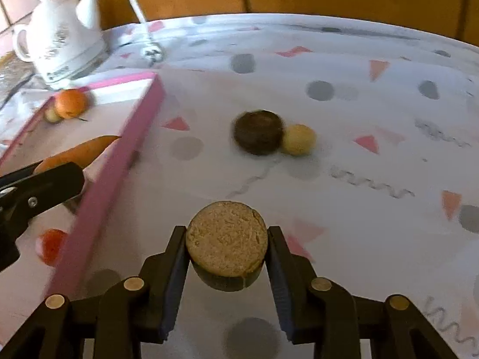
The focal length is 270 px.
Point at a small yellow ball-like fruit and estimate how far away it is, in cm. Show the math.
Pixel: (298, 137)
Edges: (283, 137), (315, 143)
Size in pixels = sqrt((315 - 283)^2 + (143 - 137)^2) = 33 px
True size ≈ 2.6 cm
Distance = focal length * true size / size in pixels = 270 * 2.6 / 33 = 21.3 cm
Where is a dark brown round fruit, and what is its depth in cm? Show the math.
Pixel: (257, 131)
Edges: (233, 132), (283, 132)
Size in pixels = 283 - 233 = 50 px
True size ≈ 4.0 cm
Distance = focal length * true size / size in pixels = 270 * 4.0 / 50 = 21.6 cm
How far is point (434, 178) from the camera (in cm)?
17.1
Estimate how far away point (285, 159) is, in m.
0.211
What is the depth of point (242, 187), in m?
0.196
